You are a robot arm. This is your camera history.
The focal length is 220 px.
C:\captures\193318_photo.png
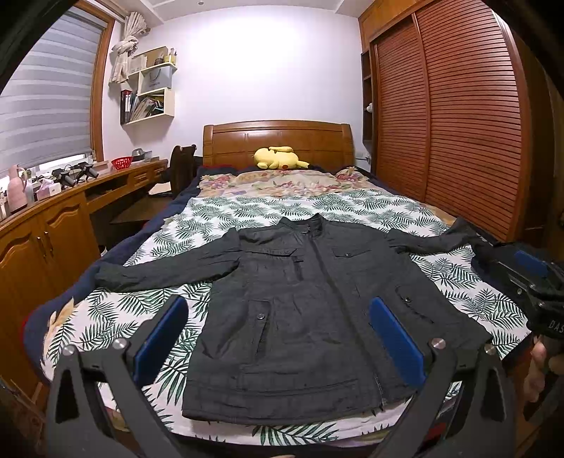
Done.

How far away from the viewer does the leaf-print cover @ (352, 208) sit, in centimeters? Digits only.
99

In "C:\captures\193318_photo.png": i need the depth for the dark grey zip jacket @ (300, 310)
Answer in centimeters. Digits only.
39

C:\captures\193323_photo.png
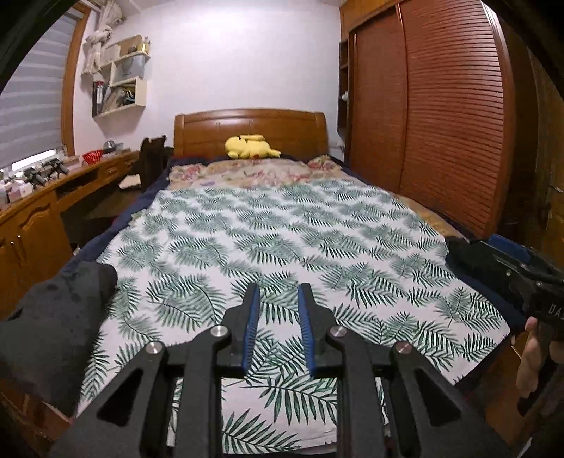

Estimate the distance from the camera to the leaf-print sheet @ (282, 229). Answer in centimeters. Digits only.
74

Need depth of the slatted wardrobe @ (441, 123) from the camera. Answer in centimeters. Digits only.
75

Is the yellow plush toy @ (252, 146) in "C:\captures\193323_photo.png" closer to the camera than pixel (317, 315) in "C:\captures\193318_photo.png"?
No

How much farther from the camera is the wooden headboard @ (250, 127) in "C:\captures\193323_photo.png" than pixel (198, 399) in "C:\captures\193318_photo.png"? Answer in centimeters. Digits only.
162

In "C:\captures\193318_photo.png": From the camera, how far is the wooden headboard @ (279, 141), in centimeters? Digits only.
192

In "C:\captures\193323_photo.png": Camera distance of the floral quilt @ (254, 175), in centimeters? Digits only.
154

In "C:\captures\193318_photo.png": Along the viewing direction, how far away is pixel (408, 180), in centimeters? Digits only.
129

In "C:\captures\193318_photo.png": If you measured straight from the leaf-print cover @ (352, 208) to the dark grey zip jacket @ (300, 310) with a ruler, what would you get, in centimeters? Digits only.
72

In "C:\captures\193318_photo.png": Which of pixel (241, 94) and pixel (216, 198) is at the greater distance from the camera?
pixel (241, 94)

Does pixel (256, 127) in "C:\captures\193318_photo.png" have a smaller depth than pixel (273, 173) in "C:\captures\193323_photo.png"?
No

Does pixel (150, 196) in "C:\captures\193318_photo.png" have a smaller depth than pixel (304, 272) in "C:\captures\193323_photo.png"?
No

